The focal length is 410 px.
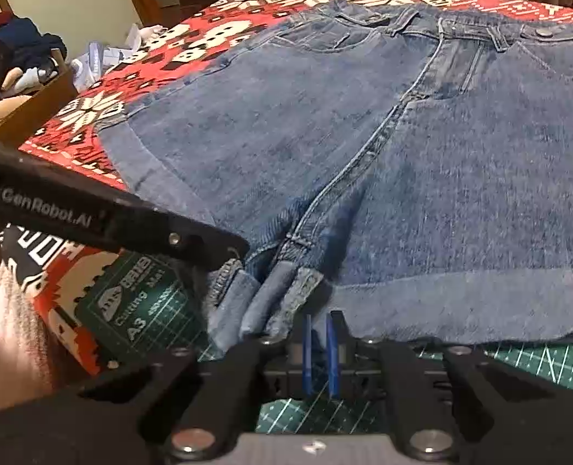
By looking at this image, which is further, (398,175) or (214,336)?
(398,175)

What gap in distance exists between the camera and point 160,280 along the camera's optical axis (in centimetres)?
21.9

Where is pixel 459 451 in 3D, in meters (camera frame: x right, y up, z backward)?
(0.026, -0.034, -0.051)

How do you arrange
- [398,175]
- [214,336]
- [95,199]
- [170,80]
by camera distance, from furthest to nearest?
1. [170,80]
2. [398,175]
3. [214,336]
4. [95,199]

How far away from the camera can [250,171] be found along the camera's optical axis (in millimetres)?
256

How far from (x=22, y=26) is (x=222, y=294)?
1.543 metres

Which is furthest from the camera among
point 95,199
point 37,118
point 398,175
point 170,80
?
point 37,118

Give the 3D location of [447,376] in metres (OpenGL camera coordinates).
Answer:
(0.035, -0.032, -0.079)

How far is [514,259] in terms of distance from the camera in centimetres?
16.2

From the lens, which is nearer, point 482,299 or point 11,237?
point 482,299

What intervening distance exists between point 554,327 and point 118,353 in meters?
0.210

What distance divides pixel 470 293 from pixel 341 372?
0.312ft

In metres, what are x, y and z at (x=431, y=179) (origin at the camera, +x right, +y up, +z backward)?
(0.078, 0.029, -0.206)

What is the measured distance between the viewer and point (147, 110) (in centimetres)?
36.3

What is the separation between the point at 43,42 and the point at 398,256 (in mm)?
1551

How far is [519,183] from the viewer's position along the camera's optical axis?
187mm

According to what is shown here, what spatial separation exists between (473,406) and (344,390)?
34mm

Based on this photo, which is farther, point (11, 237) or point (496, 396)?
point (11, 237)

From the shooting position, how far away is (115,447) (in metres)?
0.053

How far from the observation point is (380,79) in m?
0.285

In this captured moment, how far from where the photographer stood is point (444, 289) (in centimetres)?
16.4

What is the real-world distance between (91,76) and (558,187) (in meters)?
1.545

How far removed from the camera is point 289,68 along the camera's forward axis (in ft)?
1.097
